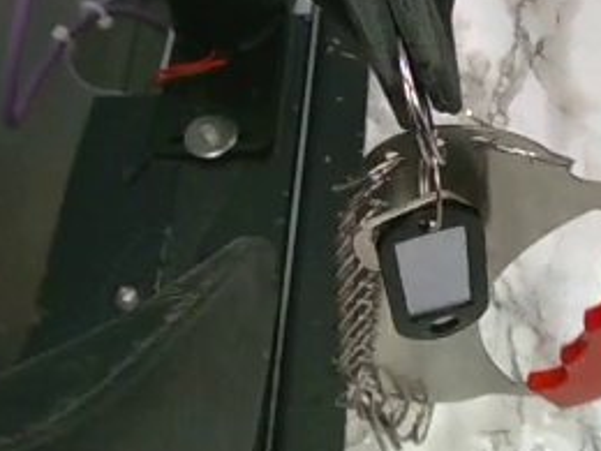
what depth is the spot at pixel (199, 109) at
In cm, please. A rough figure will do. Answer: roughly 54 cm
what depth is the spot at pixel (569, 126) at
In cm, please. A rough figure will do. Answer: roughly 48 cm
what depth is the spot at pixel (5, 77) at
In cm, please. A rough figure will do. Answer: roughly 59 cm
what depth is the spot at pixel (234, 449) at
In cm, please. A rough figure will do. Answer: roughly 13 cm
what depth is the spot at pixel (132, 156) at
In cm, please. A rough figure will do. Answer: roughly 53 cm
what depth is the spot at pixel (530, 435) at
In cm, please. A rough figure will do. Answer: roughly 40 cm
